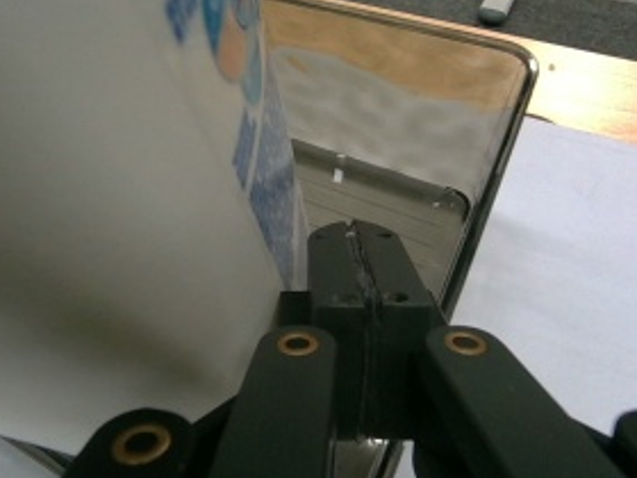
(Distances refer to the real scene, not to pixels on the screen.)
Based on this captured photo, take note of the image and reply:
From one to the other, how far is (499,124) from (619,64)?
0.16 m

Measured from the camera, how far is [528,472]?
51 mm

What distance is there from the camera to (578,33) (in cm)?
118.8

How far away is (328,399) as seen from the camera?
0.06 metres

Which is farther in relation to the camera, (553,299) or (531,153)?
(531,153)

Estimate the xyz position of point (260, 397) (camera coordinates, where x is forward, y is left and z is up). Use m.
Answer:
(0.062, 0.007, -0.020)

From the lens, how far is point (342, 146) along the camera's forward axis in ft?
0.73

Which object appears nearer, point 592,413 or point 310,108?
point 592,413

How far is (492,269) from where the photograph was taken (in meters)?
0.20

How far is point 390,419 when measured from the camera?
8.2cm

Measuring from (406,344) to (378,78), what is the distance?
0.12m

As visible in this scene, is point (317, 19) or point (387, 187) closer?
point (317, 19)

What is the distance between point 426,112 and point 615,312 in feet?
0.33

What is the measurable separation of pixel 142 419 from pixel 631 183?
0.22 meters

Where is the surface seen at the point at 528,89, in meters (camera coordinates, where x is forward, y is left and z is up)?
(0.141, -0.060, 0.042)

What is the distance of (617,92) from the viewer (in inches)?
10.38

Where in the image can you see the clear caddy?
(462, 167)

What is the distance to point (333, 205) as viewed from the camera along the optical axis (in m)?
0.21
